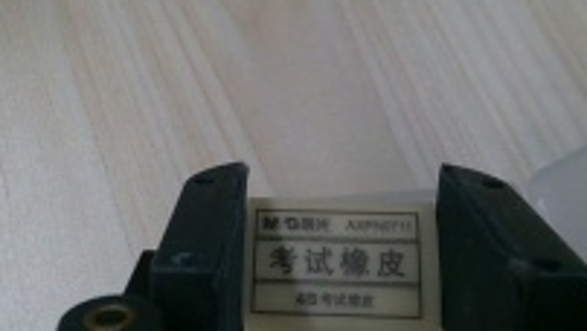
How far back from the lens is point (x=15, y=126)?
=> 0.167 metres
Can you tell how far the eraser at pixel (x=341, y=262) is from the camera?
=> 0.097 metres
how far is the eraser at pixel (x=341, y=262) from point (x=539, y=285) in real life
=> 0.034 metres
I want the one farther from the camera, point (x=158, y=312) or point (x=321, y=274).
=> Point (x=321, y=274)
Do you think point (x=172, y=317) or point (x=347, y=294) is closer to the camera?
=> Point (x=172, y=317)
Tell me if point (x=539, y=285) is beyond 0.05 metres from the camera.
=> Yes
